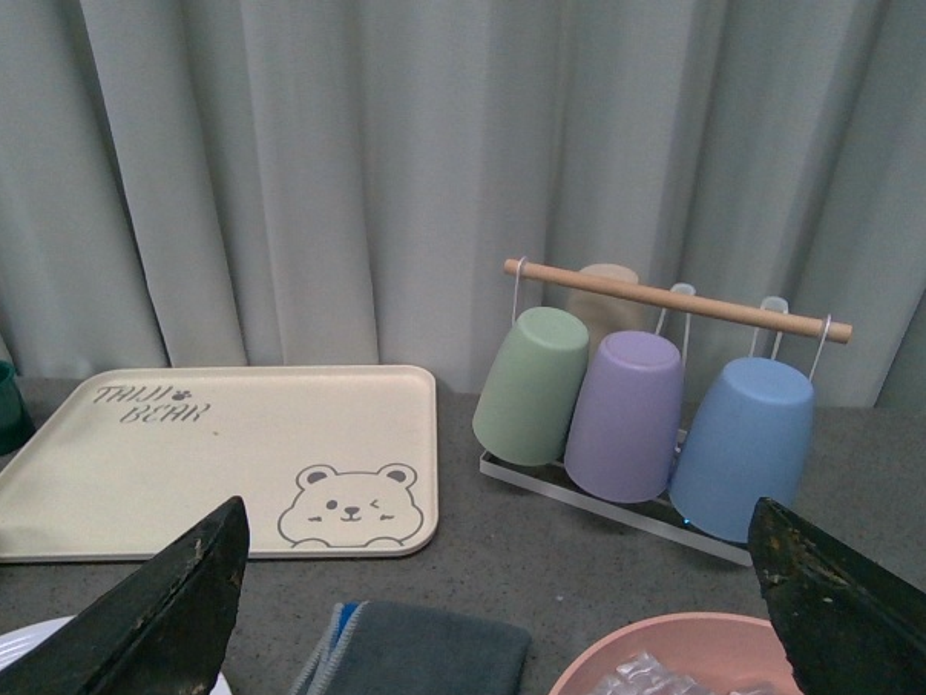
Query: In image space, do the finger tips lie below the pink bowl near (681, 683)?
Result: no
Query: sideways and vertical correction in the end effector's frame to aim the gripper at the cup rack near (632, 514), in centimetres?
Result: right 14.5cm, down 26.5cm
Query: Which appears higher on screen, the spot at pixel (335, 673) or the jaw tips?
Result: the jaw tips
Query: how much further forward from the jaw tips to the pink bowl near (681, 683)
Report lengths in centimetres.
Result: 10.5cm
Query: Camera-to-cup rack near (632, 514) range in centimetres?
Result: 47.9cm
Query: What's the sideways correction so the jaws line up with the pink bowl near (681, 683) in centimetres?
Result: right 11.1cm
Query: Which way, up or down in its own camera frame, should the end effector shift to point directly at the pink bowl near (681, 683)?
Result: down
